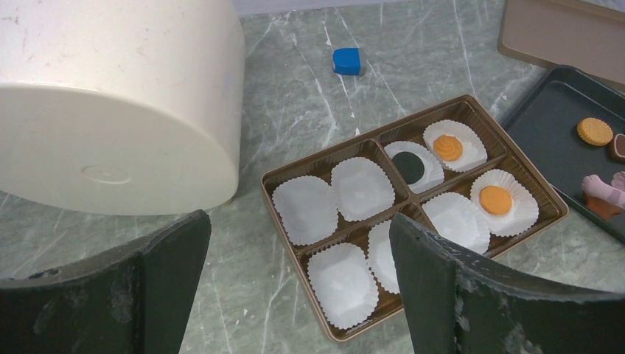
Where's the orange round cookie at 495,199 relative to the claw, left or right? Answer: right
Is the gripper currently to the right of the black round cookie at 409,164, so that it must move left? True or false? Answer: false
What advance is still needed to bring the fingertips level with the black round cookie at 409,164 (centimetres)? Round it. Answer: about 21 centimetres
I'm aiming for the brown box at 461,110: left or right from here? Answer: right
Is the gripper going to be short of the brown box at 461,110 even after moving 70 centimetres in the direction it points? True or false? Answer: false
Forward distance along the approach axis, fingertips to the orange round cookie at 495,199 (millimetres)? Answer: about 167 millimetres
